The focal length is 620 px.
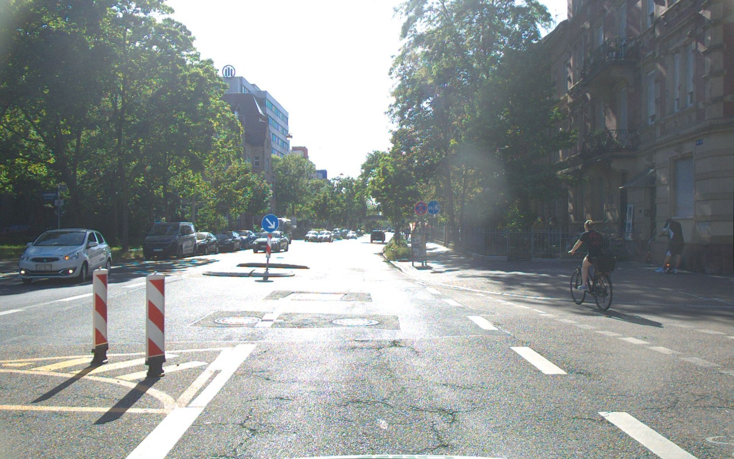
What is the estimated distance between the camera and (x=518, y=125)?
98.5 ft

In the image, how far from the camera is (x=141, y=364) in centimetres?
677

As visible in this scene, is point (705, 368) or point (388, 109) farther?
point (388, 109)

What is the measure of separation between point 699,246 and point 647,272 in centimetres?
187

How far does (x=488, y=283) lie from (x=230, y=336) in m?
10.3

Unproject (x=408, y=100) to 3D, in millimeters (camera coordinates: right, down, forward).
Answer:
(2405, -8014, 41484)

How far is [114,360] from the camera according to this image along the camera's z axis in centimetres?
721

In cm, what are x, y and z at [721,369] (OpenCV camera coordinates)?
(387, 152, 684)

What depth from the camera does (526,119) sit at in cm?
2875

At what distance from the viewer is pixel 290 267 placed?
25.4 m

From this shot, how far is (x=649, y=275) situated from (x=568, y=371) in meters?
12.8

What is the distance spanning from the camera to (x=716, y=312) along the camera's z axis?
1175cm

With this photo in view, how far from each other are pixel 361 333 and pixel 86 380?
12.9 feet

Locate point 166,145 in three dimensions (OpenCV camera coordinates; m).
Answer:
(-11.17, -4.13, 33.30)

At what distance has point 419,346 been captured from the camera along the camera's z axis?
820 centimetres

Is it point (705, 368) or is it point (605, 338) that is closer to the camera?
point (705, 368)

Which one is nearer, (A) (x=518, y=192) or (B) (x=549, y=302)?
(B) (x=549, y=302)

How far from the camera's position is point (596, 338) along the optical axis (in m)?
8.71

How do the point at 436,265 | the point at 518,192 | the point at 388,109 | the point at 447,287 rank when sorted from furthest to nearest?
the point at 388,109
the point at 518,192
the point at 436,265
the point at 447,287

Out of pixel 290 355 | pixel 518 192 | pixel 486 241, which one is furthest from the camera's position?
pixel 486 241

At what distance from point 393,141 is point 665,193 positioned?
23.7 metres

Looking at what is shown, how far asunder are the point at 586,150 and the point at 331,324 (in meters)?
21.2

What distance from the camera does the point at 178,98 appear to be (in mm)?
31992
